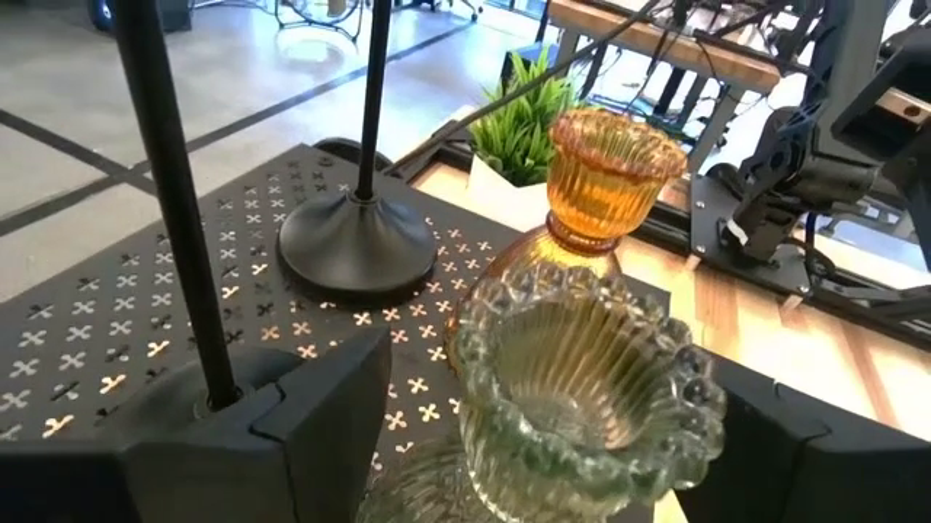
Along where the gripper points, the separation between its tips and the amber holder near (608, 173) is 3 centimetres.
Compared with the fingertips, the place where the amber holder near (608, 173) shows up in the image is higher.
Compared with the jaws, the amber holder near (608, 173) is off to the right.
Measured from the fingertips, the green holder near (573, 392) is 3 centimetres away.
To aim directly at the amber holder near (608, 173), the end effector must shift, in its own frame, up.
